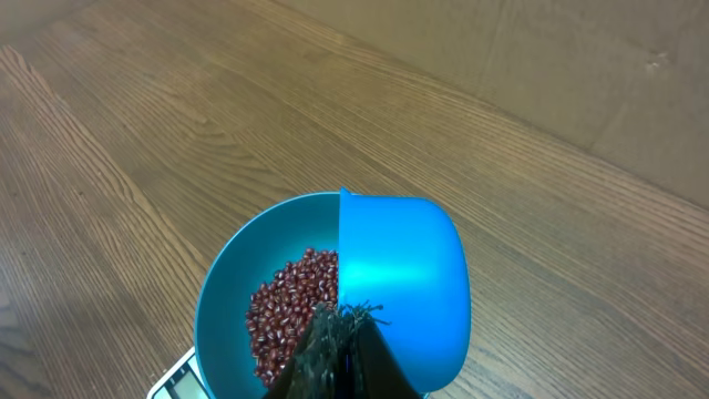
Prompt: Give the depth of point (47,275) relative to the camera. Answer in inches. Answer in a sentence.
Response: In camera coordinates, point (47,275) has a depth of 14.8 inches.

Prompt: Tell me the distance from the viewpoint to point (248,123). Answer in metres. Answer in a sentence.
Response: From the viewpoint of this photo, point (248,123) is 0.477 metres away.

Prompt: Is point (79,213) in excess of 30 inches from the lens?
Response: no

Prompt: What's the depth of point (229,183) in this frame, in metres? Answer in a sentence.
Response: The depth of point (229,183) is 0.424 metres.

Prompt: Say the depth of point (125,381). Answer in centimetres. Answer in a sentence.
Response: Relative to the camera, point (125,381) sits at a depth of 31.1 centimetres.

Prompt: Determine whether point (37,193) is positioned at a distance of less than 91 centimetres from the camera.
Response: yes

